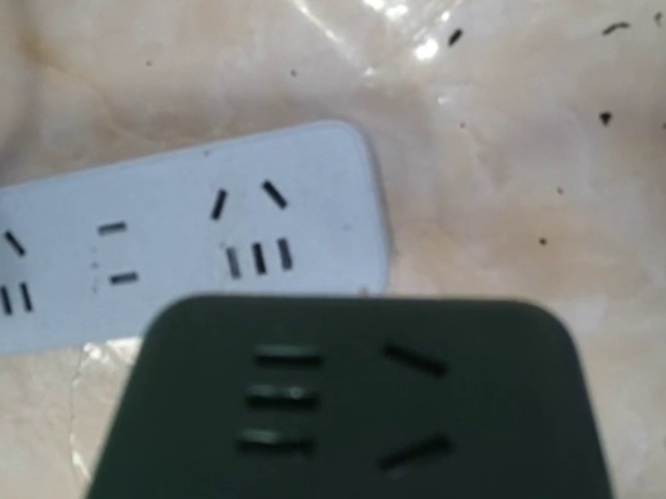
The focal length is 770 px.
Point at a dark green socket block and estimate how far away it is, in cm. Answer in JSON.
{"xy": [298, 435], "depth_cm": 7.5}
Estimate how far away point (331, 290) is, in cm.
17.9
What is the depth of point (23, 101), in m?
0.212
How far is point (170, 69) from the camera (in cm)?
20.5
